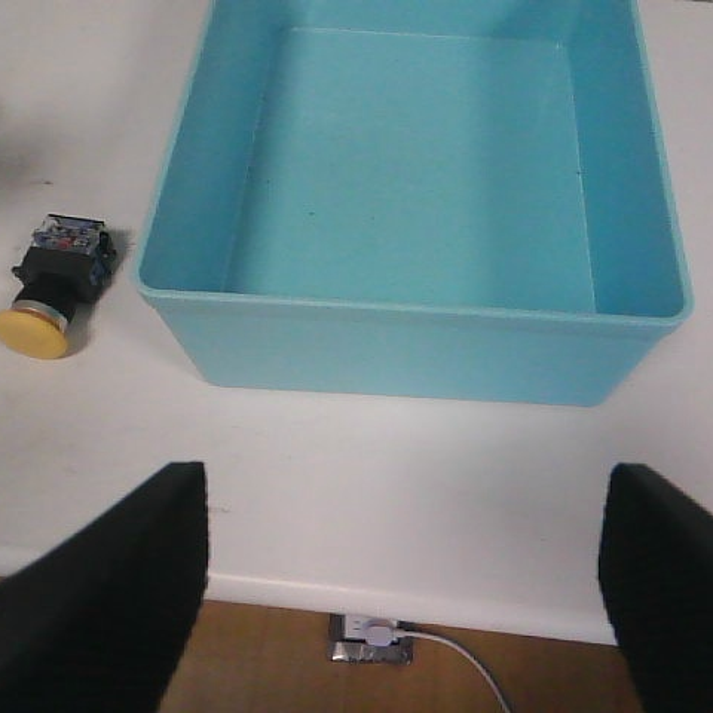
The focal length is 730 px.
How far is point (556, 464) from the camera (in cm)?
38.7
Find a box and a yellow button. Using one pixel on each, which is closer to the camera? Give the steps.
Box: pixel (415, 201), depth ≈ 46.9 cm
Yellow button: pixel (21, 330), depth ≈ 38.1 cm
Comparison: 38.1 < 46.9
Answer: yellow button
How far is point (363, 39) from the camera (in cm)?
54.1
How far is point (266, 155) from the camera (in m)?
0.481
